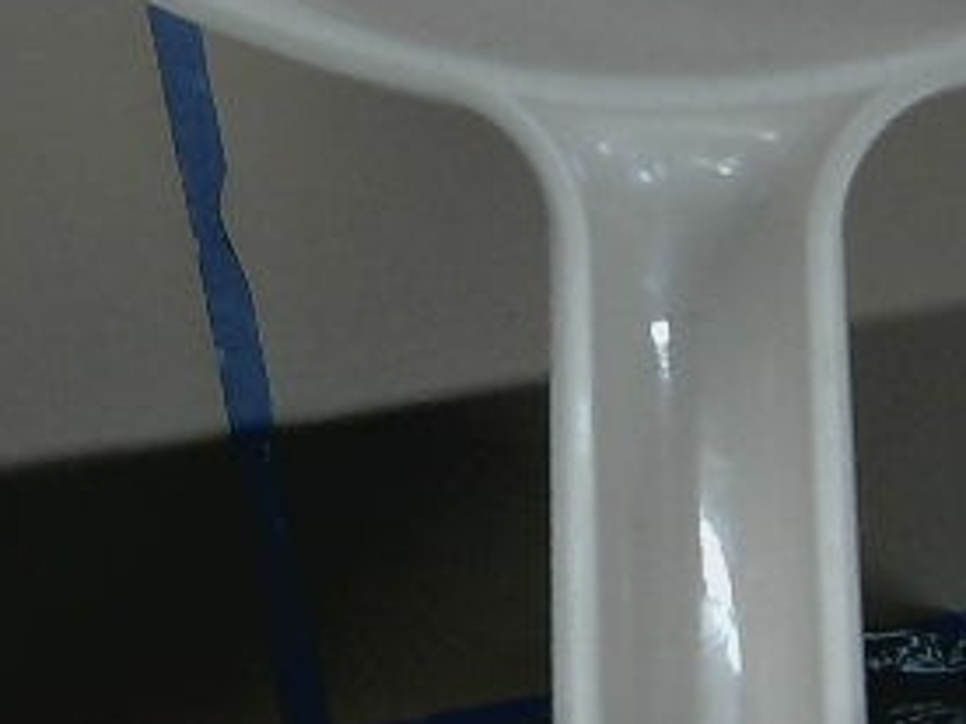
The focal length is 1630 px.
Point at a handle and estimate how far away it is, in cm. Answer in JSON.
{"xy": [705, 519], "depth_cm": 17.0}
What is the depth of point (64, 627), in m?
0.356
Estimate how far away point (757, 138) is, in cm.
18.3
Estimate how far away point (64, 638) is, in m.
0.357
